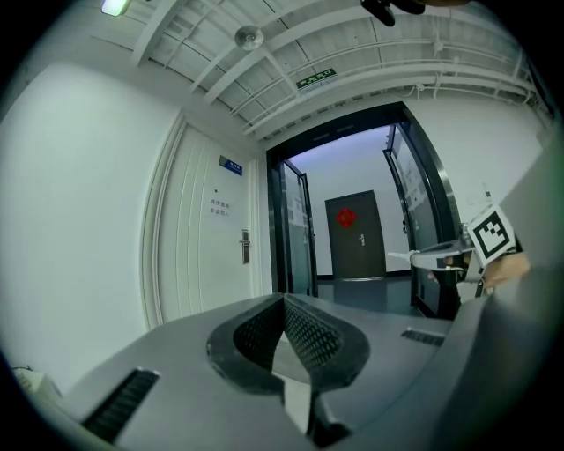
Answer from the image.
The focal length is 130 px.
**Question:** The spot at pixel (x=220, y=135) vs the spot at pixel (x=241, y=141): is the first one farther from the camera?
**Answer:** no

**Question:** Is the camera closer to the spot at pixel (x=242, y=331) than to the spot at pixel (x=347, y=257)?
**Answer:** yes

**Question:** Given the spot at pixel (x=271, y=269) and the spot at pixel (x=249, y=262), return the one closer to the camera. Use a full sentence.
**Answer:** Looking at the spot at pixel (x=271, y=269) and the spot at pixel (x=249, y=262), what sits nearer the lens is the spot at pixel (x=249, y=262).

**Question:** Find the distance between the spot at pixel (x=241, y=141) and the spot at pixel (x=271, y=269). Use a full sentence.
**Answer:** From the spot at pixel (x=241, y=141) to the spot at pixel (x=271, y=269) it is 1.61 m.

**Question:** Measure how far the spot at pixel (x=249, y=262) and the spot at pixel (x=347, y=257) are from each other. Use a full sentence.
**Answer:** The distance from the spot at pixel (x=249, y=262) to the spot at pixel (x=347, y=257) is 3.11 m.

